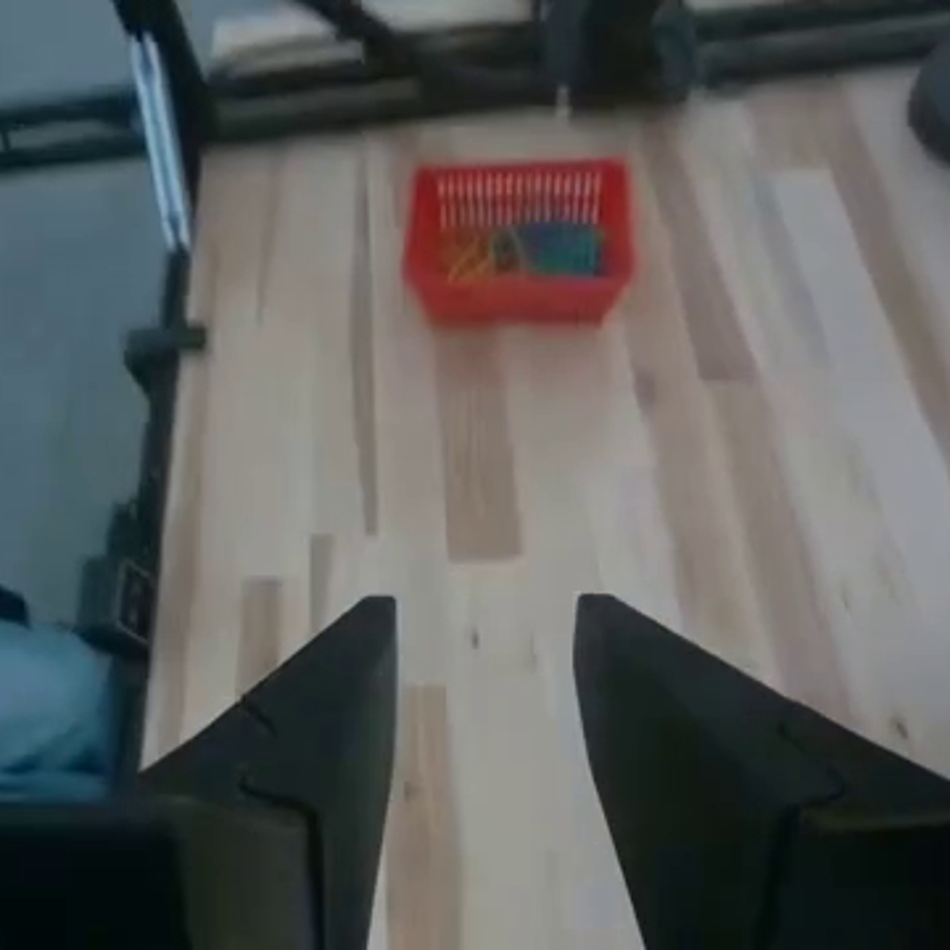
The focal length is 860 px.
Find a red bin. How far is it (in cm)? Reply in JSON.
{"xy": [521, 299], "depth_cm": 58.5}
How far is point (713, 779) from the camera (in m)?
0.07
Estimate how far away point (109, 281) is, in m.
1.78
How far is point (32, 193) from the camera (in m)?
1.95
